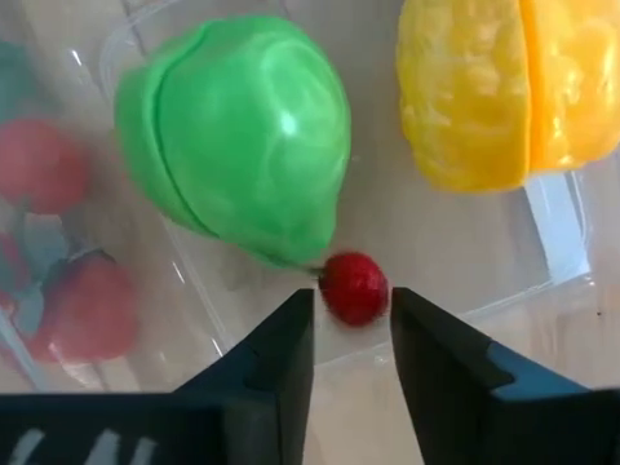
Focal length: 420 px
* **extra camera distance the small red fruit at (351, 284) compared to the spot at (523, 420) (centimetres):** 6.7
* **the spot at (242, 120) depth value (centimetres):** 8.0
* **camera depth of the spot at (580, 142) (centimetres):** 8.0
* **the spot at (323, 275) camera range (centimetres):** 12.3
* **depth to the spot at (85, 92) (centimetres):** 12.2
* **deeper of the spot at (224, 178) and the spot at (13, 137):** spot at (13, 137)
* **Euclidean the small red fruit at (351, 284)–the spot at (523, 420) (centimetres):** 6.9
